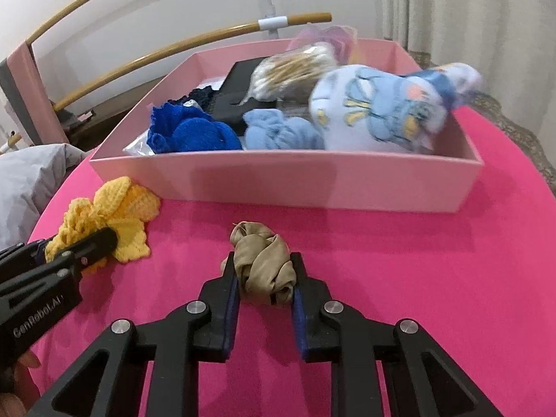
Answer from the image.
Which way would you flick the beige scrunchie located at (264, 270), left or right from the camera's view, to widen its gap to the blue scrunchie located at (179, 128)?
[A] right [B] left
[A]
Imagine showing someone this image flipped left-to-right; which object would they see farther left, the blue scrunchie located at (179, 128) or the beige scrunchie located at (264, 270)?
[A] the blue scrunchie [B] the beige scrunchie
[B]
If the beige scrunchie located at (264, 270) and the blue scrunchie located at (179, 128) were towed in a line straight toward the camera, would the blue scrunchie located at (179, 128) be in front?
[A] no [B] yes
[A]
